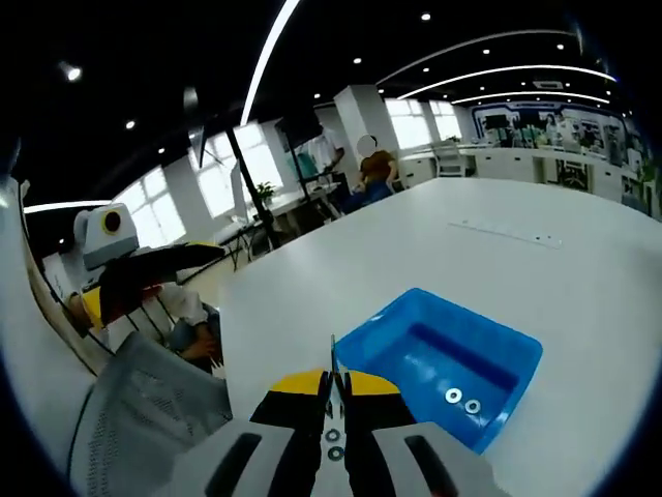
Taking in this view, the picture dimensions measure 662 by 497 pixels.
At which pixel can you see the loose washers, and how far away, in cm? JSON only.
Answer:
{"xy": [334, 449], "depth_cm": 14.9}

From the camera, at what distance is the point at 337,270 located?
1.522 feet

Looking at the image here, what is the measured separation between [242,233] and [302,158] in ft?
4.47

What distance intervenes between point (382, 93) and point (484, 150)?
328.3 cm

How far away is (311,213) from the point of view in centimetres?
271.2

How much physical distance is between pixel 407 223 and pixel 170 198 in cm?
440.4

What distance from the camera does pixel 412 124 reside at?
431.5cm

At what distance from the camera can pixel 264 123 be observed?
3606 mm

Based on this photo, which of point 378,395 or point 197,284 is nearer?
point 378,395

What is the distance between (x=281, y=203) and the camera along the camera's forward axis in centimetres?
232.4

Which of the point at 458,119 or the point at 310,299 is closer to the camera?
the point at 310,299

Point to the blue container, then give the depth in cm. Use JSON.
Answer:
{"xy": [497, 357], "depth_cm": 15.3}

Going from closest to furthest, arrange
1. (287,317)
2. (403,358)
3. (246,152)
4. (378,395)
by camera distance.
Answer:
1. (378,395)
2. (403,358)
3. (287,317)
4. (246,152)

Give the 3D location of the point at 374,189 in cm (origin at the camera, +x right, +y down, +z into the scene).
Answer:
(41.3, -75.1, 208.2)

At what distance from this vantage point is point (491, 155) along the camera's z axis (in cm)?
173.3

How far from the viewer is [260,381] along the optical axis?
253 millimetres

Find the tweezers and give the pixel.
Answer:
(332, 357)

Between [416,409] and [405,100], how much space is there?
5979 millimetres

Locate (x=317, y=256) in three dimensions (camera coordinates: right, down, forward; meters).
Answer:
(-0.044, -0.022, 0.575)

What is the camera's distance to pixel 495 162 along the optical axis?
1.72 m
